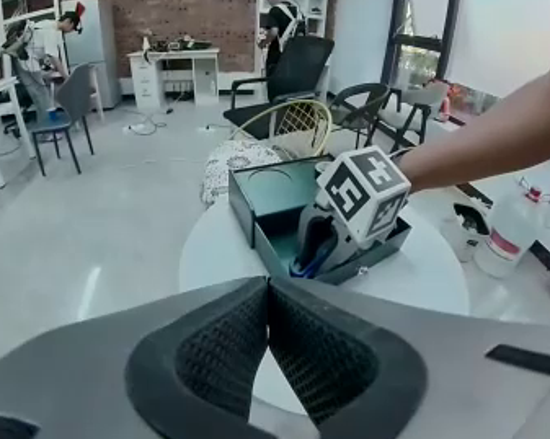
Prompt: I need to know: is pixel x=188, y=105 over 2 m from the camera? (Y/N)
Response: Y

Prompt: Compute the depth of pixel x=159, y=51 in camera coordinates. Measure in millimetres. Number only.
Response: 2924

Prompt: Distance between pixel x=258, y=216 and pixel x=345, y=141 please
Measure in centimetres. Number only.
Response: 273.8

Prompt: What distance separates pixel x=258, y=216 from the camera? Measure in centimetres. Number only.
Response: 45.6

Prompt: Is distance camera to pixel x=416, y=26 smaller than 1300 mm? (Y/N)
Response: N

